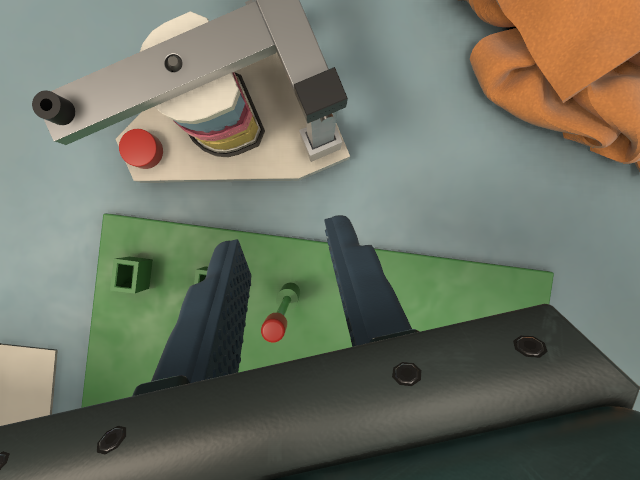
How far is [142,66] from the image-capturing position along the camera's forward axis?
208 mm

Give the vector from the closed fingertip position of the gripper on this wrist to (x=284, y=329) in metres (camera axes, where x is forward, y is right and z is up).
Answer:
(0.046, -0.006, -0.047)

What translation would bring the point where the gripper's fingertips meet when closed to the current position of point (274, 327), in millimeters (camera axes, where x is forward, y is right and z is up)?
(45, -11, -46)

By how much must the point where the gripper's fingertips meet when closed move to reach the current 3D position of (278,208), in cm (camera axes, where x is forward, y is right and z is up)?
(17.5, -2.4, 3.3)

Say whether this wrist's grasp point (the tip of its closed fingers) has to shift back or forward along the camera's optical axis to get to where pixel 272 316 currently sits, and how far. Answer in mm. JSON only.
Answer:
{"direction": "forward", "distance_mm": 51}

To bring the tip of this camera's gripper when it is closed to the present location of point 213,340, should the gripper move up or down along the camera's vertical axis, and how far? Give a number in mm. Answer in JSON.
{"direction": "down", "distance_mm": 24}

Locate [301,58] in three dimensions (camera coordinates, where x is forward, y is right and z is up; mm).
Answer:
(208, -11, 108)

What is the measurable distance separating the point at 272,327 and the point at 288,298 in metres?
0.083

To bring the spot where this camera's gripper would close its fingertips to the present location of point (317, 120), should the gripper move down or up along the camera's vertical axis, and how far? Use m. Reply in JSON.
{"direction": "up", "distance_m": 0.079}

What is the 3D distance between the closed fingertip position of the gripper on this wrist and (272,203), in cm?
18.1

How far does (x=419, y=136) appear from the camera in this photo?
325 millimetres

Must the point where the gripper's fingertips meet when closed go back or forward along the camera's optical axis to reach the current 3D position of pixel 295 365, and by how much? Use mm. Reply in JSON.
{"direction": "back", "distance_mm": 88}

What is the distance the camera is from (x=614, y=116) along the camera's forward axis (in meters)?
0.279

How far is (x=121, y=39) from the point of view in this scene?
1.056 feet

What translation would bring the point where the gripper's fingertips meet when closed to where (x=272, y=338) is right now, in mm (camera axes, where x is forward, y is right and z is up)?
(45, -12, -52)

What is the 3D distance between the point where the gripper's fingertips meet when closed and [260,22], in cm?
14.5

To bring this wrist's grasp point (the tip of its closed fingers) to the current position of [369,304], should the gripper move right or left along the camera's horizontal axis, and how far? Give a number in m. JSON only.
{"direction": "right", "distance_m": 0.028}

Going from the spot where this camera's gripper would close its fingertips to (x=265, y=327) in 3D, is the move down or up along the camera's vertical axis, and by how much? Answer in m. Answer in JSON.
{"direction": "down", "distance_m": 0.046}
